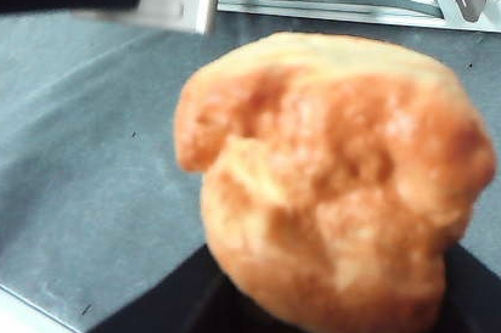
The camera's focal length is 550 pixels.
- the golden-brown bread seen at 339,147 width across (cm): 4.6
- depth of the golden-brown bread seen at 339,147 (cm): 7.5
